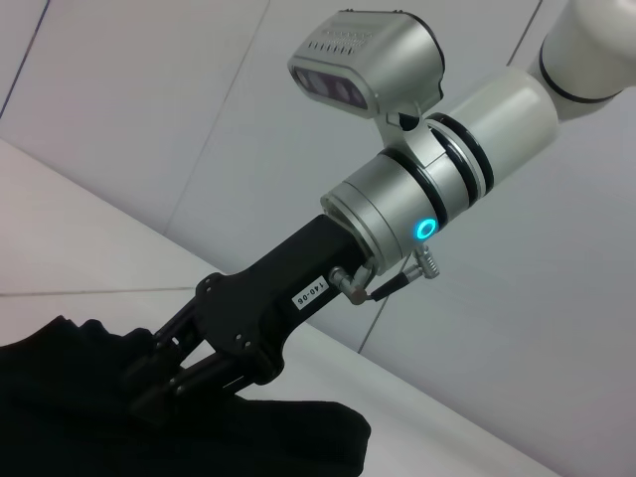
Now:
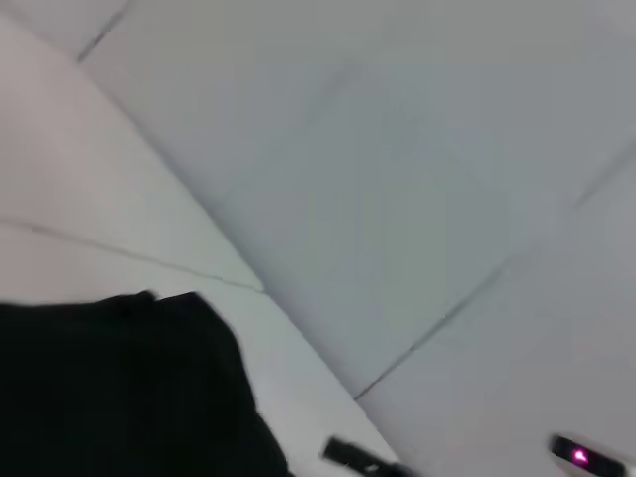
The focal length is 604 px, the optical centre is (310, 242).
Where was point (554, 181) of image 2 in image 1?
[465, 82]
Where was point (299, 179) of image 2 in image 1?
[235, 169]
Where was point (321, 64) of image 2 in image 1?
[215, 54]
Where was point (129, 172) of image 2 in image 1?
[68, 220]
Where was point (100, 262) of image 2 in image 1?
[56, 307]
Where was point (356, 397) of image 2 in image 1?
[361, 350]
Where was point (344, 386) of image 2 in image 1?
[346, 343]
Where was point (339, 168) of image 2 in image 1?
[268, 145]
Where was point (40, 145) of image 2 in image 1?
out of view
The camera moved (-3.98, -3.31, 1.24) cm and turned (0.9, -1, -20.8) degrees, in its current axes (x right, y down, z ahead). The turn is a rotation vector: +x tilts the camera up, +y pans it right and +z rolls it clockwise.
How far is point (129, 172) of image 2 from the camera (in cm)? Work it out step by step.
Same point in image 1: (68, 220)
Lens distortion: small
Corrected for the turn = (68, 220) rotated by (-0.9, 1, 20.8) degrees = (102, 147)
Shift in x = 102 - 129 = -27 px
Pixels from centre = 102 - 310 = -208 px
Depth = (focal length × move right - pixels from centre × move ahead) / shift = (604 × (-3.98) - (-208) × 1.24) / (-27) = (-2403.92 - (-257.92)) / (-27) = -2146 / (-27) = 79.5 cm
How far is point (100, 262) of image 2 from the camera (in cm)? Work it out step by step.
Same point in image 1: (56, 307)
Lens distortion: small
Corrected for the turn = (56, 307) rotated by (-0.9, 1, 20.8) degrees = (60, 224)
Shift in x = 60 - 100 = -40 px
Pixels from centre = 60 - 310 = -250 px
Depth = (focal length × move right - pixels from centre × move ahead) / shift = (604 × (-3.98) - (-250) × 1.24) / (-40) = (-2403.92 - (-310)) / (-40) = -2093.92 / (-40) = 52.3 cm
